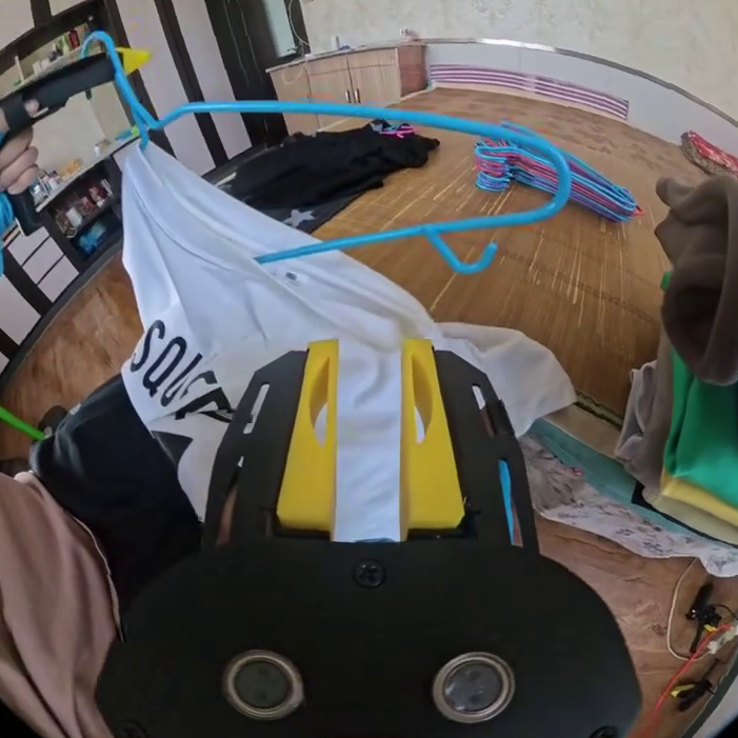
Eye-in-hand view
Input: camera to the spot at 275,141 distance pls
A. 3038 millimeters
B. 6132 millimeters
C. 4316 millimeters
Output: A.
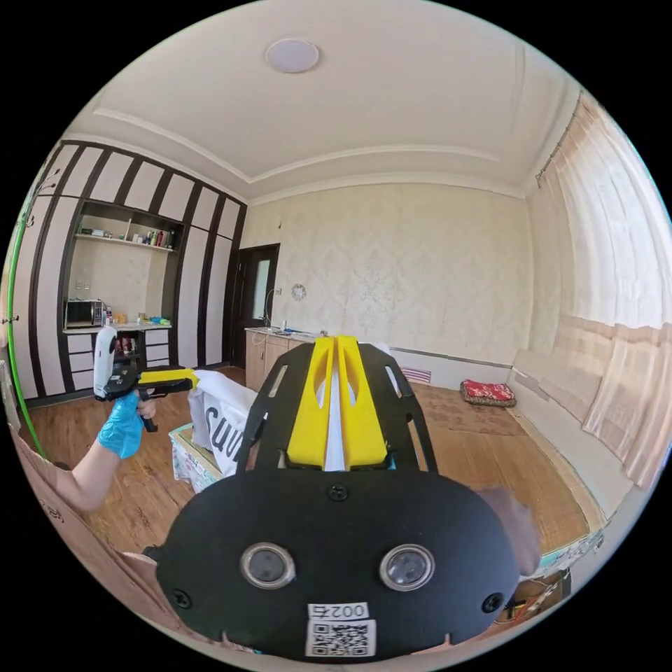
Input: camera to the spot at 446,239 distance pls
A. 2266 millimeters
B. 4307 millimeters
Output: A.
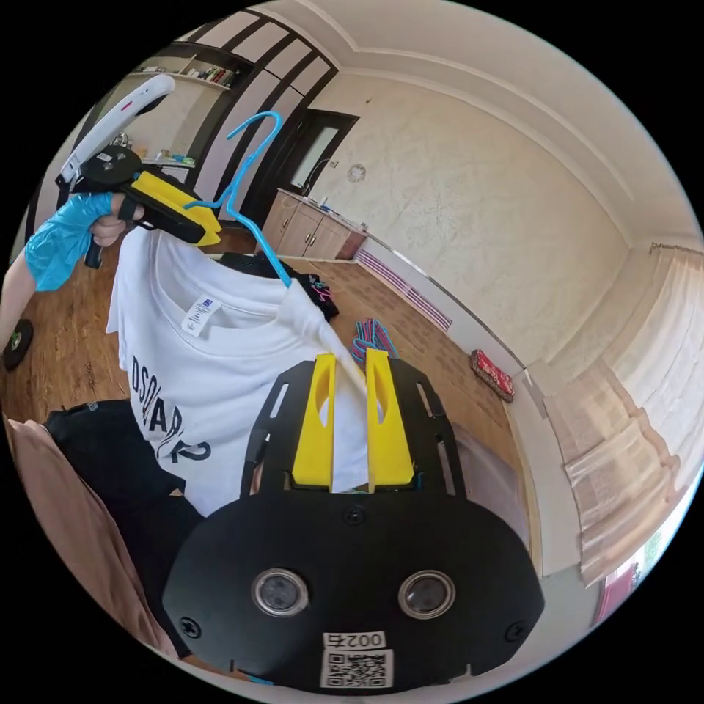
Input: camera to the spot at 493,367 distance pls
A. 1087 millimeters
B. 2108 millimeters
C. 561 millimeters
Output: B.
